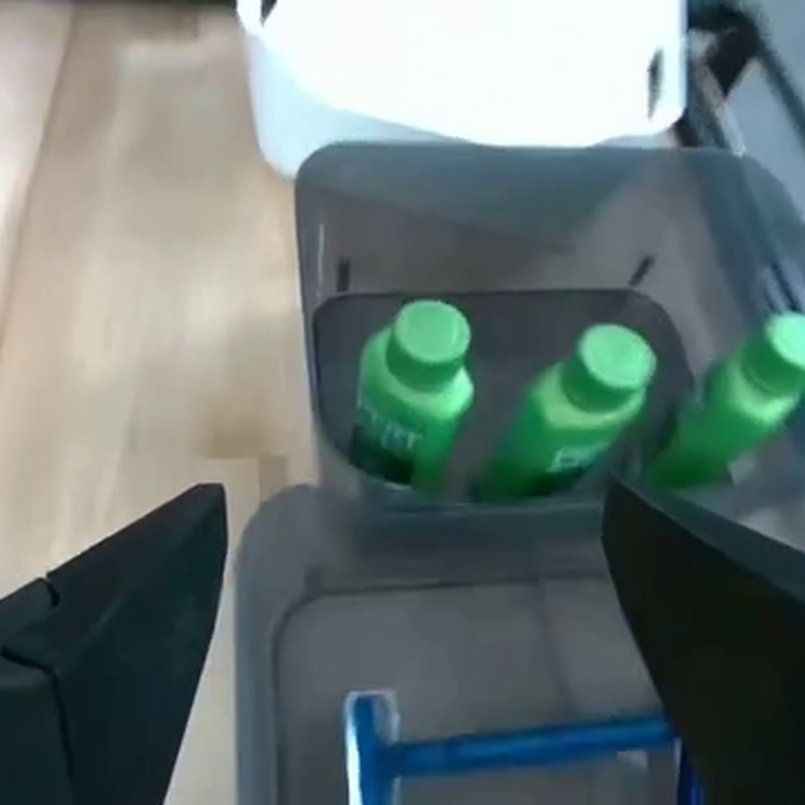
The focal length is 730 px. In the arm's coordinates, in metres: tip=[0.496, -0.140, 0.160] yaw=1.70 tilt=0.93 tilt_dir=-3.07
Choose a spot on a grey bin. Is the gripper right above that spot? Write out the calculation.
Grey bin: pixel (439, 600)
Going straight down, the gripper lands at: (354, 707)
Offset right in the image ≈ 0.031 m
Offset up in the image ≈ 0.040 m
Image right, in the arm's axes = (cos(yaw), sin(yaw)) = (cos(1.70), sin(1.70)) = (-0.129, 0.992)
Image up, in the arm's axes = (-sin(yaw), cos(yaw)) = (-0.992, -0.129)
Move = offset right * image right + offset up * image up = 0.031 * (-0.129, 0.992) + 0.040 * (-0.992, -0.129) = (-0.044, 0.026) m
Goal = tip + move = (0.496, -0.140) + (-0.044, 0.026) = (0.452, -0.114) m
Length of the move = sqrt((-0.044)^2 + 0.026^2) = 0.051 m
Lined up (within 0.02 m)? 0.051 >= 0.02, so no
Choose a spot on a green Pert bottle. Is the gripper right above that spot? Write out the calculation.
Green Pert bottle: pixel (414, 383)
Going straight down, the gripper lands at: (354, 707)
Offset right in the image ≈ 0.010 m
Offset up in the image ≈ 0.076 m
Image right, in the arm's axes = (cos(yaw), sin(yaw)) = (cos(1.70), sin(1.70)) = (-0.129, 0.992)
Image up, in the arm's axes = (-sin(yaw), cos(yaw)) = (-0.992, -0.129)
Move = offset right * image right + offset up * image up = 0.010 * (-0.129, 0.992) + 0.076 * (-0.992, -0.129) = (-0.077, 0.000) m
Goal = tip + move = (0.496, -0.140) + (-0.077, 0.000) = (0.419, -0.140) m
Length of the move = sqrt((-0.077)^2 + 0.000^2) = 0.077 m
Lined up (within 0.02 m)? 0.077 >= 0.02, so no
